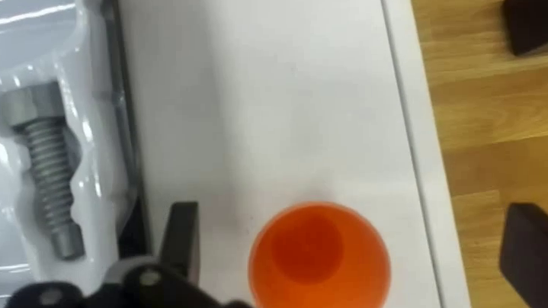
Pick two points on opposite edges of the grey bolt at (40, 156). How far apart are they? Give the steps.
Physical span: about 5.3 cm
Opposite edges: (28, 87), (59, 257)
Apparent span = sqrt((59 - 28)^2 + (257 - 87)^2) = 173 px
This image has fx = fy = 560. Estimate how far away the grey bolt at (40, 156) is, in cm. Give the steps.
Depth = focal length * physical span / apparent span = 560 * 5.3 / 173 = 17.2 cm
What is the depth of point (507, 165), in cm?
32.0
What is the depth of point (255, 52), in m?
0.223
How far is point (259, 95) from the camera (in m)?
0.223
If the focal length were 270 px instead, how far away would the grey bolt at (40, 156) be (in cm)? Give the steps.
Depth = focal length * physical span / apparent span = 270 * 5.3 / 173 = 8.3 cm
